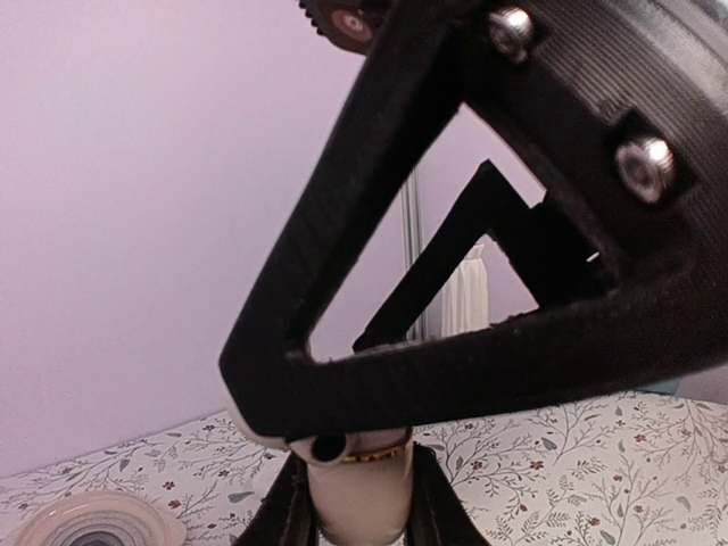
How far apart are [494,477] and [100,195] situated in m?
0.625

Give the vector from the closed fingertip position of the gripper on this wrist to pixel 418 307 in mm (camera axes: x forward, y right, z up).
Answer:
(31, 18, 39)

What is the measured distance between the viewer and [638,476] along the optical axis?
12.92 inches

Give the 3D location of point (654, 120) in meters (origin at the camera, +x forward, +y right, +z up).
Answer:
(0.031, 0.031, 0.016)

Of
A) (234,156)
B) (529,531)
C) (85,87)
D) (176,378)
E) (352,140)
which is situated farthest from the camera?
(234,156)

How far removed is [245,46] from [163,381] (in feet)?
1.859

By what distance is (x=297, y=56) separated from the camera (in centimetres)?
64.7

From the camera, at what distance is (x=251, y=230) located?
62.2 cm

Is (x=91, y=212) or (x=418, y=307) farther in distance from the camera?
(x=91, y=212)

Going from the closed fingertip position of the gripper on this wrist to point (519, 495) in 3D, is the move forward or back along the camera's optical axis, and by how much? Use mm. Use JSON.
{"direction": "forward", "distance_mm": 260}

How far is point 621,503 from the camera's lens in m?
0.298

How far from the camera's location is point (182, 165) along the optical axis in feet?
1.739

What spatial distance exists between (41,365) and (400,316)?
54.0 cm

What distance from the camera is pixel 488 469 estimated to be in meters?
0.409

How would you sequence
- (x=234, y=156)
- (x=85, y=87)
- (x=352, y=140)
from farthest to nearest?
(x=234, y=156)
(x=85, y=87)
(x=352, y=140)

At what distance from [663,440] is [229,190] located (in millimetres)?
743

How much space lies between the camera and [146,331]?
0.509m

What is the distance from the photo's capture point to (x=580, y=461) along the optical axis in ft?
1.269

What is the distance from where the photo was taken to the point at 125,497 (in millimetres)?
341

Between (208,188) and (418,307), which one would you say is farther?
(208,188)

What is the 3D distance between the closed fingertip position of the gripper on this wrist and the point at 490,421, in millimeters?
493

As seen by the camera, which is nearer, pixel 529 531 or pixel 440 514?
pixel 440 514

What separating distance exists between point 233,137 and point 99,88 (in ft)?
0.763

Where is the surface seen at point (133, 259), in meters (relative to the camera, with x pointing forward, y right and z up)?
(0.490, -0.323, 0.011)

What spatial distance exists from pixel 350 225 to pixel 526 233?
0.087m

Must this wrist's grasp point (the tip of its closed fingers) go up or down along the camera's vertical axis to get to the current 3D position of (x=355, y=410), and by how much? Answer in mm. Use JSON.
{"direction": "up", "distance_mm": 33}

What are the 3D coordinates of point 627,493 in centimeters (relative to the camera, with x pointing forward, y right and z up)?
(30.9, 29.6, -25.0)
